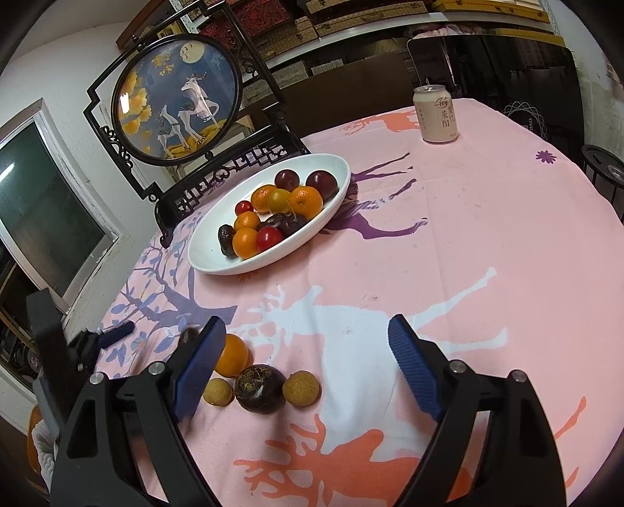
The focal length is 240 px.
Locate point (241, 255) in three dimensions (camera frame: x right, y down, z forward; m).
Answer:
(-0.076, 0.001, 0.266)

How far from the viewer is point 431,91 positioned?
260mm

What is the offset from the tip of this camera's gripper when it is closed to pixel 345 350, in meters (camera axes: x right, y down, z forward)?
(0.026, 0.033, 0.035)

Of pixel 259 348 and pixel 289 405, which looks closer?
pixel 289 405

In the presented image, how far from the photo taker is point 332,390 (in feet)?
0.48

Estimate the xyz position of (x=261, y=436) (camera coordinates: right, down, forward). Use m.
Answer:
(-0.035, 0.133, 0.135)

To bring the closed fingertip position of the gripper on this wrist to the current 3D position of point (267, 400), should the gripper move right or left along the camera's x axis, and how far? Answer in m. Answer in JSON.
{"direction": "left", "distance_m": 0.029}

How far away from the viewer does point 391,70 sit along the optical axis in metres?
0.78

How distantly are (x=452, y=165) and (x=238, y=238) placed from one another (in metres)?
0.28

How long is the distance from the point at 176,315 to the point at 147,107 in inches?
17.25

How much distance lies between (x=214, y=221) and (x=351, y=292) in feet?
0.93

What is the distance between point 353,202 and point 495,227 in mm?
168

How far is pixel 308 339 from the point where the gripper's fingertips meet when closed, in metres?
0.06

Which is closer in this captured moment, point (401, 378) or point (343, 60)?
point (401, 378)

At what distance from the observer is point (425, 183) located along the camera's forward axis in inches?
9.92

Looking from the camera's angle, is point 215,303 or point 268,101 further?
point 268,101

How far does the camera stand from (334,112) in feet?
3.29

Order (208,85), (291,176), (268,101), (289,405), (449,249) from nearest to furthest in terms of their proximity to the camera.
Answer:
(289,405) → (449,249) → (291,176) → (208,85) → (268,101)

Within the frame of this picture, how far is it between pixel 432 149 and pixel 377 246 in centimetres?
21.0

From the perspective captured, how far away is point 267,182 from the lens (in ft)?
1.35

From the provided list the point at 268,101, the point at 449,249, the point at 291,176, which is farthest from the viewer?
the point at 268,101

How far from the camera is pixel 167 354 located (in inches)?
9.23

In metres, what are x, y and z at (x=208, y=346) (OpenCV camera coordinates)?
(-0.044, 0.041, 0.094)

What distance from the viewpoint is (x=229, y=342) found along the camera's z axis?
176 millimetres

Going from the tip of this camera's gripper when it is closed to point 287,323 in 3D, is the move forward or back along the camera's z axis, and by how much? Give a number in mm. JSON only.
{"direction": "forward", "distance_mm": 74}

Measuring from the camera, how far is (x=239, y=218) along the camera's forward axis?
0.30 metres

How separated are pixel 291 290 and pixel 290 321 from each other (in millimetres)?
35
